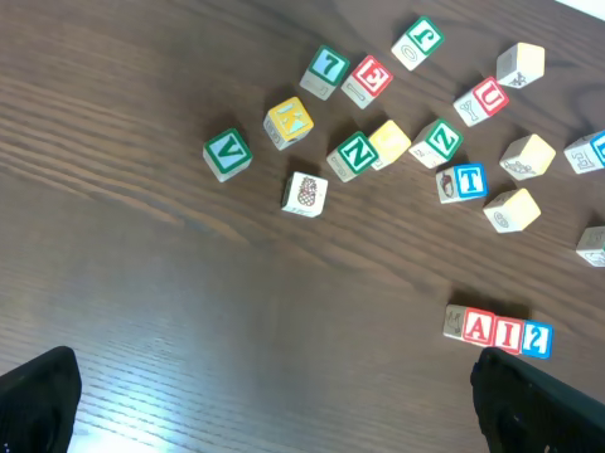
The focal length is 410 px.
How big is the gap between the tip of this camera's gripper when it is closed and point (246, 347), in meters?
0.267

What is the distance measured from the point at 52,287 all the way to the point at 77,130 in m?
0.133

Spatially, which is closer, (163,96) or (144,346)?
(144,346)

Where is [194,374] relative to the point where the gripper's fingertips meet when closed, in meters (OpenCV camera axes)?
(-0.082, 0.090, 0.242)

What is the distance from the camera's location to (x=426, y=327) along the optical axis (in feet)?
1.287

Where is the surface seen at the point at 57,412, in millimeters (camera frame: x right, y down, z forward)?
(-54, 41, 85)

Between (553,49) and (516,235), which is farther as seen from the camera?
(553,49)

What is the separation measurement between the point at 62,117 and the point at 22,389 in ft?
1.055

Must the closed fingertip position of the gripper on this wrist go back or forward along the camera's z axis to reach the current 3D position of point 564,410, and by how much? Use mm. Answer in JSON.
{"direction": "back", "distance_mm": 27}

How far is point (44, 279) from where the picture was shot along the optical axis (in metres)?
0.314

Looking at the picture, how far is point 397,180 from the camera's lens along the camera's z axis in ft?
1.312

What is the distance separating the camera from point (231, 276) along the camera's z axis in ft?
1.155

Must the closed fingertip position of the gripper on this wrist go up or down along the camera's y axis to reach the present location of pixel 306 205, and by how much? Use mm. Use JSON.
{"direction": "up", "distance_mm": 51}

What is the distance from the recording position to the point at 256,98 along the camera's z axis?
37.4 cm

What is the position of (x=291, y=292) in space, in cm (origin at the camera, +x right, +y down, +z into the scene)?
(-1.0, 5.9, 36.4)

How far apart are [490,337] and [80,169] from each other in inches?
15.15

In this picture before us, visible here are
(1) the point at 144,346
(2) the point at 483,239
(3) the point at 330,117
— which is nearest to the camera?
(1) the point at 144,346

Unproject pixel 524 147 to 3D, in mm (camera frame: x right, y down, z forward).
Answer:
(210, -75, 403)

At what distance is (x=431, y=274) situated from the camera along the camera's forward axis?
15.72 inches

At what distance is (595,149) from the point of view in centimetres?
42.3

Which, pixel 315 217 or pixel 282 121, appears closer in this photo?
pixel 282 121

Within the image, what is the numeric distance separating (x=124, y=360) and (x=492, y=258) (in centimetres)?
35.4

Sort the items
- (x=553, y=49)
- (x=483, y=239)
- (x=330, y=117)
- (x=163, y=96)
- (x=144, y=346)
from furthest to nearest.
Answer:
1. (x=553, y=49)
2. (x=483, y=239)
3. (x=330, y=117)
4. (x=163, y=96)
5. (x=144, y=346)

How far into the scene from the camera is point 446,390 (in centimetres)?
39.2

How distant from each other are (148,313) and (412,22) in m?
0.380

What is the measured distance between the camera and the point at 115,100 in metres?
0.342

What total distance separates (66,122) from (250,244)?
0.187 metres
